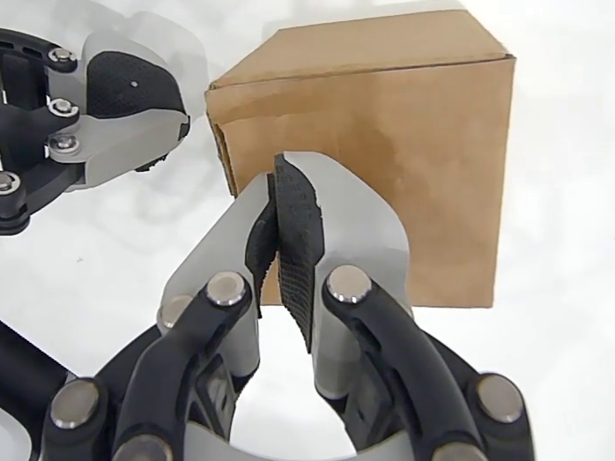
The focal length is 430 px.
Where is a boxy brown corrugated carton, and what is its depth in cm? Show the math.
Pixel: (409, 100)
Edges: (215, 137), (504, 164)
Apparent size = √((504 − 215)² + (164 − 137)²) = 290 px
True size ≈ 8.0 cm
Distance = focal length × true size / apparent size = 430 × 8.0 / 290 = 11.9 cm
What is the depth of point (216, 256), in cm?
9.8
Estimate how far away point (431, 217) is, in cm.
12.1
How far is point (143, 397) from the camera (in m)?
0.07
